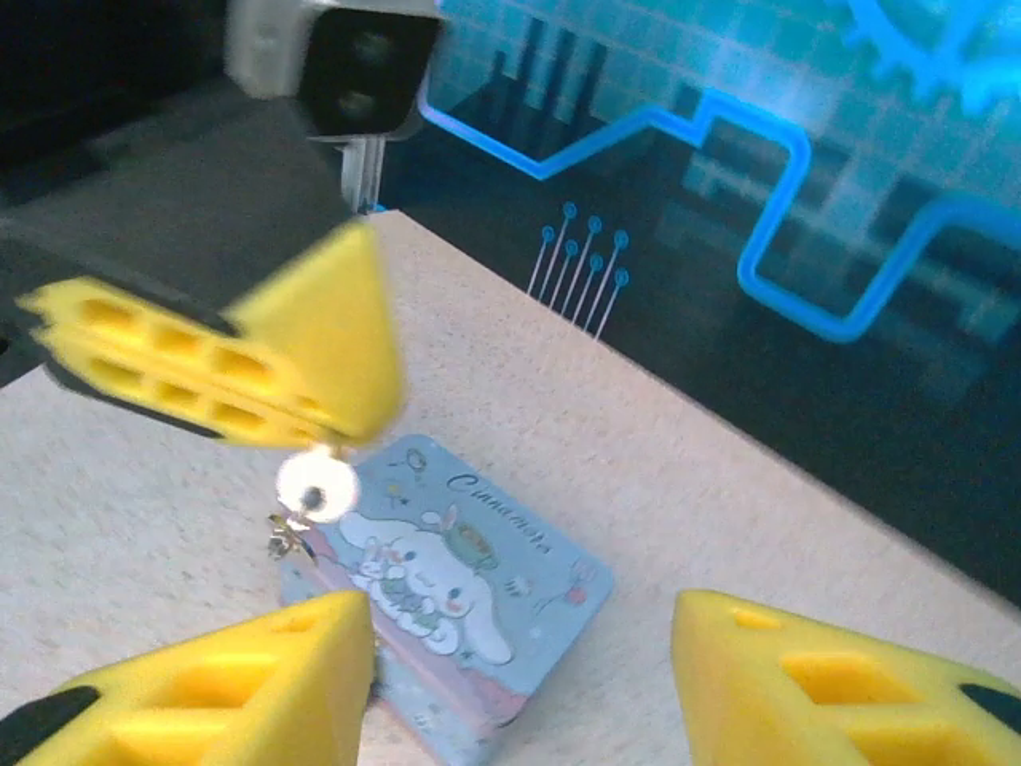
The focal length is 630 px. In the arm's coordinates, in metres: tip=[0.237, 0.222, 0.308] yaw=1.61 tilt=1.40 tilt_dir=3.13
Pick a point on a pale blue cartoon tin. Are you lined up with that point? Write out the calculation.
Pale blue cartoon tin: pixel (463, 567)
Where the gripper would land, going straight down: below the image
Gap right in the image ≈ 0.022 m
Gap up in the image ≈ 0.180 m
Image right, in the arm's axes = (cos(yaw), sin(yaw)) = (cos(1.61), sin(1.61)) = (-0.039, 0.999)
Image up, in the arm's axes = (-sin(yaw), cos(yaw)) = (-0.999, -0.039)
Move = gap right × image right + gap up × image up = 0.022 × (-0.039, 0.999) + 0.180 × (-0.999, -0.039) = (-0.181, 0.015) m
New position = tip + move = (0.237, 0.222) + (-0.181, 0.015) = (0.056, 0.237) m
Distance to move = √((-0.181)² + 0.015²) = 0.182 m
Lined up (within 0.02 m)? 0.182 ≥ 0.02, so no
